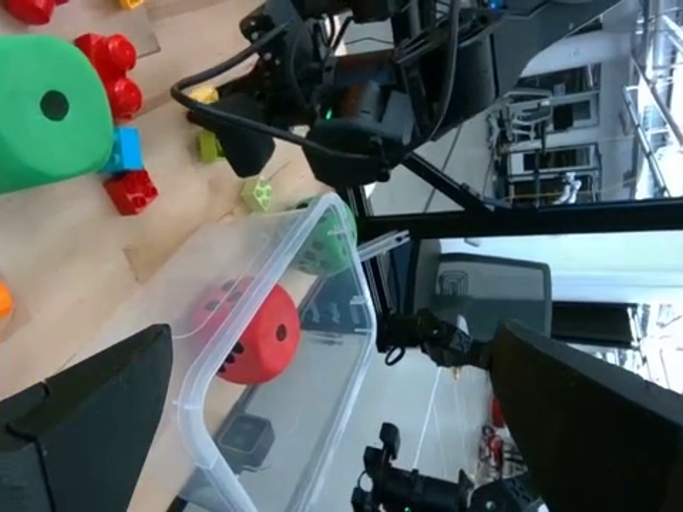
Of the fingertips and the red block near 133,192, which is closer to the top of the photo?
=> The red block near 133,192
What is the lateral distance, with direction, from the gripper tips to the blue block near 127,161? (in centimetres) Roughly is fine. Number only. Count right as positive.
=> -13
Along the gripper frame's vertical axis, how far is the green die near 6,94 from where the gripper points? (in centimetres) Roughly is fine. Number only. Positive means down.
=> -6
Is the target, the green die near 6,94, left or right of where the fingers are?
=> left
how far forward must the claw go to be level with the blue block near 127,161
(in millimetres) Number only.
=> 264
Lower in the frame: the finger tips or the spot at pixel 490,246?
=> The finger tips
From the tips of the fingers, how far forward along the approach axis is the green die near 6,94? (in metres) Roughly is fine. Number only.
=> 0.15
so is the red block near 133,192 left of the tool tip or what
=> Yep
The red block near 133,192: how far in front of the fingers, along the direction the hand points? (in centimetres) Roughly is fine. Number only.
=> 28
